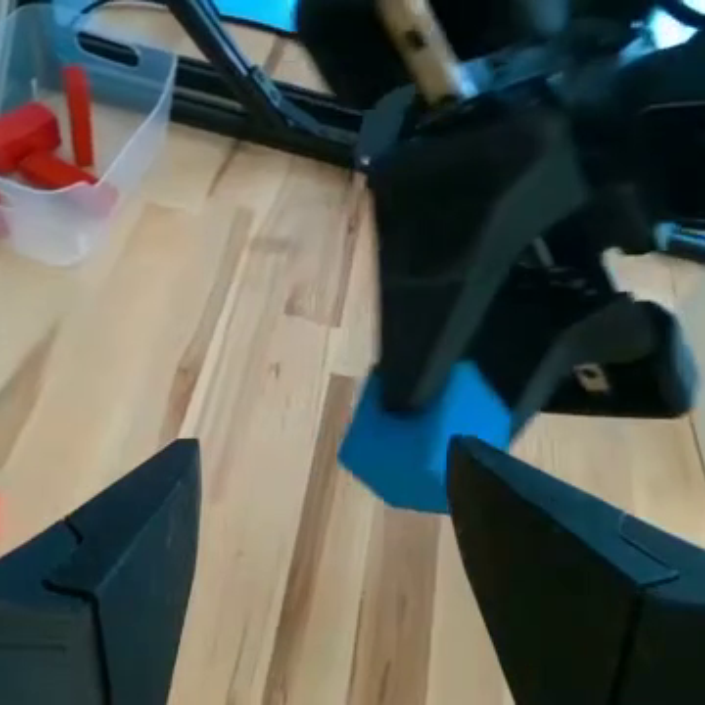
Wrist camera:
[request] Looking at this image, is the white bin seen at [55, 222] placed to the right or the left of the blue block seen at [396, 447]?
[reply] left
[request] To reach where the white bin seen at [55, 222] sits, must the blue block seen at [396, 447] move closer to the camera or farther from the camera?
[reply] farther
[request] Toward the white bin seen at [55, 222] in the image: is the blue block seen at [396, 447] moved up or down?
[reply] up
